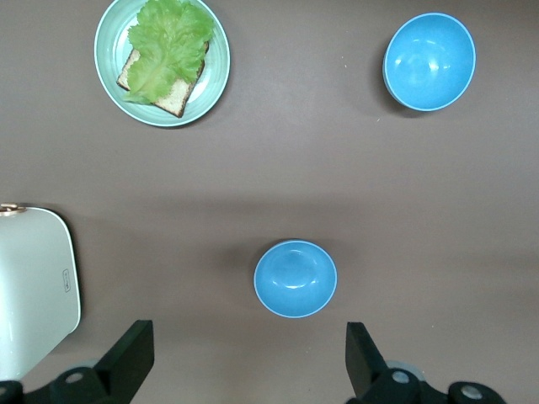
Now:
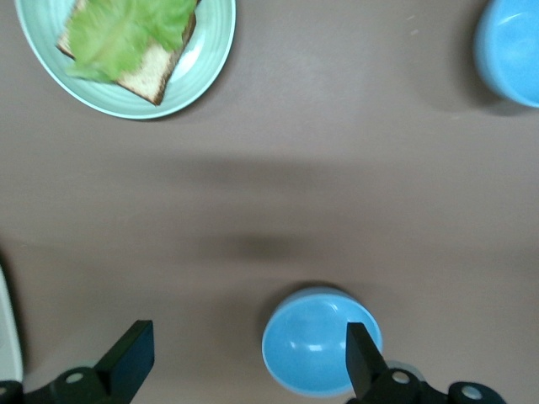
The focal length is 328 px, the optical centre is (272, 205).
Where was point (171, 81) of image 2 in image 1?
[188, 102]
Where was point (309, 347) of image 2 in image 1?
[289, 286]
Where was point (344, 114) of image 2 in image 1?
[304, 119]
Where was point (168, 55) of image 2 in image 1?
[187, 85]
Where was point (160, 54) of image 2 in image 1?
[182, 85]
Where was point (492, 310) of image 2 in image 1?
[419, 255]
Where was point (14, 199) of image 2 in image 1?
[81, 185]
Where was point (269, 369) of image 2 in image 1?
[260, 299]
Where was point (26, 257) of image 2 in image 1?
[86, 227]
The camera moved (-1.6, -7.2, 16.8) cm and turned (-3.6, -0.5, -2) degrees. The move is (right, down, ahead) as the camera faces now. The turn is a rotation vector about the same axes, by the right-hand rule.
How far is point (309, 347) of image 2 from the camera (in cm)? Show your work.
Same point in image 1: (289, 286)
Lens distortion: small
Corrected for the turn = (289, 286) rotated by (3.6, 0.5, 2) degrees = (289, 265)
Parallax in y = 265 − 347 = -82 px
Pixels from centre = 265 − 205 = 60 px
Depth = (focal length × move down − pixels from centre × move ahead) ÷ parallax = (328 × (-7.2) − 60 × 16.8) ÷ (-82) = (-2361.6 − 1008) ÷ (-82) = -3369.6 ÷ (-82) = 41.1 cm
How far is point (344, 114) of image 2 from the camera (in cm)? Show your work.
Same point in image 1: (304, 119)
Lens distortion: small
Corrected for the turn = (304, 119) rotated by (3.6, 0.5, 2) degrees = (311, 98)
Parallax in x = 311 − 344 = -33 px
Pixels from centre = 311 − 272 = 39 px
Depth = (focal length × move right − pixels from centre × move ahead) ÷ parallax = (328 × (-1.6) − 39 × 16.8) ÷ (-33) = (-524.8 − 655.2) ÷ (-33) = -1180 ÷ (-33) = 35.8 cm
